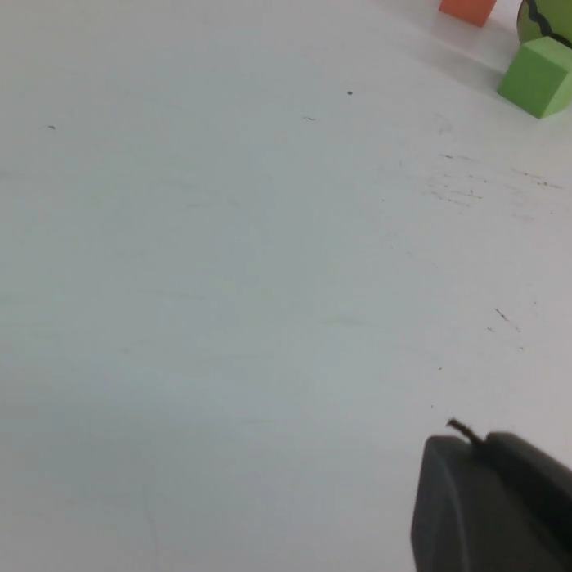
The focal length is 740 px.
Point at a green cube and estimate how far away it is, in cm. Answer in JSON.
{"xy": [542, 76], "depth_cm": 45.3}
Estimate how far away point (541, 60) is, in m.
0.451
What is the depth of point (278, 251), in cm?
31.8
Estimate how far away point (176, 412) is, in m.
0.247
